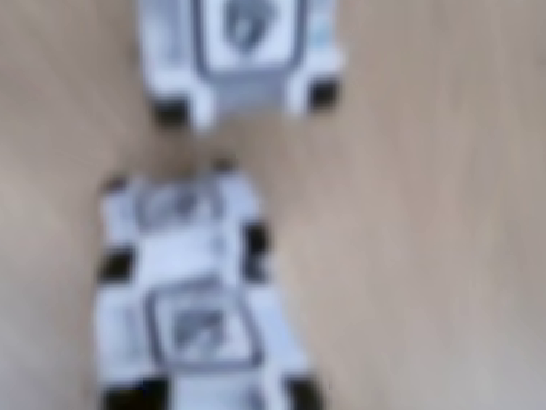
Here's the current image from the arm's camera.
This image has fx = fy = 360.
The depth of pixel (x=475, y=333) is 212 millimetres.
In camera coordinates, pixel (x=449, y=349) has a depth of 216 millimetres.
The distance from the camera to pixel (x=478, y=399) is 237 millimetres.
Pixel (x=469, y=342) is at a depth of 215 millimetres.
